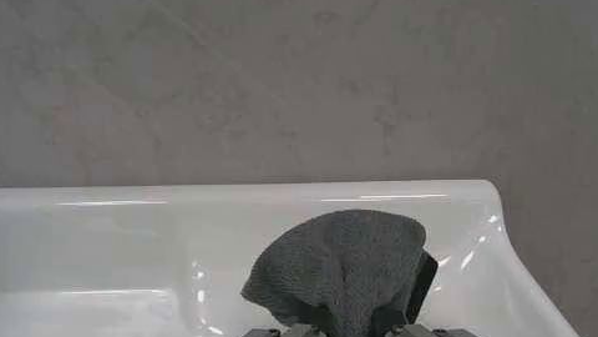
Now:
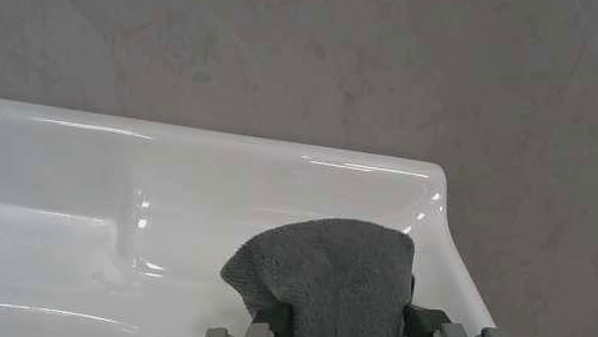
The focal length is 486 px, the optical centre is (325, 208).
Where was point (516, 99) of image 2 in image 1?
[558, 101]
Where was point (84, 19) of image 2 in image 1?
[115, 97]
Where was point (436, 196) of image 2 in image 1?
[493, 218]
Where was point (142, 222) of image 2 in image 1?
[201, 295]
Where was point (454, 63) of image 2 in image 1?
[490, 76]
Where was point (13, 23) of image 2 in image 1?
[46, 113]
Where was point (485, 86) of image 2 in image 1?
[524, 94]
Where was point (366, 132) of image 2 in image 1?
[410, 160]
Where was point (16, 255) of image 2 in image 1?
out of view
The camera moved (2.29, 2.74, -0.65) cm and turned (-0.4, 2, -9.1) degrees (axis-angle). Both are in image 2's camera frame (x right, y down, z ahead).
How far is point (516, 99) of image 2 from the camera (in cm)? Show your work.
Same point in image 1: (558, 101)
Lens distortion: small
With the camera's turn undone = (558, 101) rotated by (0.4, -2, 9.1) degrees = (552, 136)
Shift in y = 136 − 99 = 37 px
Pixels from centre = 136 − 208 = -72 px
Depth = (focal length × move down − pixels from centre × move ahead) ÷ shift = (486 × 2.74 − (-72) × (-0.65)) ÷ 37 = (1331.64 − 46.8) ÷ 37 = 1284.84 ÷ 37 = 34.7 cm
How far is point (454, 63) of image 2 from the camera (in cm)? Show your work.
Same point in image 1: (490, 76)
Lens distortion: small
With the camera's turn undone = (490, 76) rotated by (0.4, -2, 9.1) degrees = (490, 100)
Shift in y = 100 − 63 = 37 px
Pixels from centre = 100 − 208 = -108 px
Depth = (focal length × move down − pixels from centre × move ahead) ÷ shift = (486 × 2.74 − (-108) × (-0.65)) ÷ 37 = (1331.64 − 70.2) ÷ 37 = 1261.44 ÷ 37 = 34.1 cm
